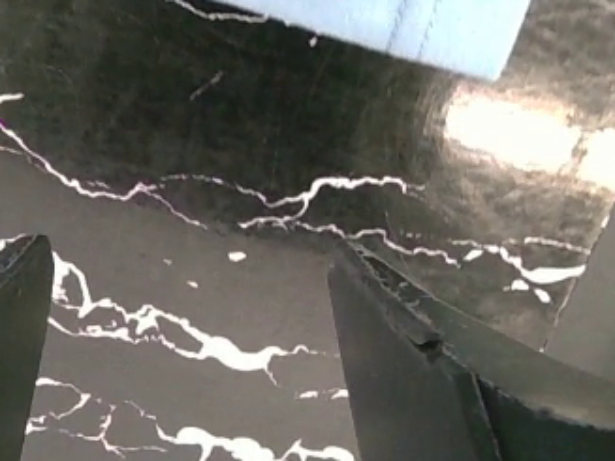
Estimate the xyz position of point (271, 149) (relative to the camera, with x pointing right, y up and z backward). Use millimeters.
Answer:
(-9, 20, -179)

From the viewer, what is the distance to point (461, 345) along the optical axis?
9.9 centimetres

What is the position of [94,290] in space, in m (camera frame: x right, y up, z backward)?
(-0.059, -0.017, -0.200)

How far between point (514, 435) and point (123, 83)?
13.1 cm

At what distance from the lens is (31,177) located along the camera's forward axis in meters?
0.186

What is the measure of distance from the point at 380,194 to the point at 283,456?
0.288 ft

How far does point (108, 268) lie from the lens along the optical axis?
0.197 m

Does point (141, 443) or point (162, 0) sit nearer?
point (162, 0)

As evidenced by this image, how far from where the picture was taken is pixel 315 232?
189mm

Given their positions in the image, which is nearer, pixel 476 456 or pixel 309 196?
pixel 476 456

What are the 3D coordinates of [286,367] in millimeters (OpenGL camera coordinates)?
(-6, -38, -208)

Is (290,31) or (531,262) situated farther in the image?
(531,262)

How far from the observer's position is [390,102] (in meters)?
0.172

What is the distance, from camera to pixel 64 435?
0.737ft

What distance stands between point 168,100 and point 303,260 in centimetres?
5.4

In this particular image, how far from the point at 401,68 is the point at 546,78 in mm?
31

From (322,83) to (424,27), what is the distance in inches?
1.11

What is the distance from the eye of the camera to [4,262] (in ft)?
0.411

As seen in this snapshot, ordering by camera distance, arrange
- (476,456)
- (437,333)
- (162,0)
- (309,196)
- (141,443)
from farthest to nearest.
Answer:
(141,443)
(309,196)
(162,0)
(437,333)
(476,456)

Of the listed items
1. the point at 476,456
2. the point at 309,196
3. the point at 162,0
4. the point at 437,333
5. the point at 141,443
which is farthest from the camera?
the point at 141,443

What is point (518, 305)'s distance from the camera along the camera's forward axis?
195mm

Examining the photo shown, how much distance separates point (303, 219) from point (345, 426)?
6.5 centimetres

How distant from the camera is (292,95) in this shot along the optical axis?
17.3 centimetres
